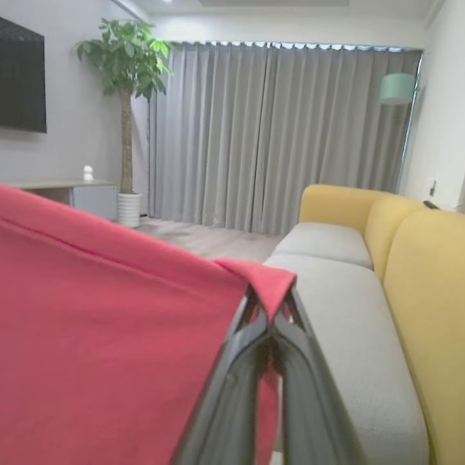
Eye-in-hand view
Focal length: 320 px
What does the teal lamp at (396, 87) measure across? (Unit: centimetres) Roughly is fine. Approximately 29 centimetres.
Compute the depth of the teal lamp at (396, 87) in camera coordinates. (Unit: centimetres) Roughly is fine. Roughly 268 centimetres.
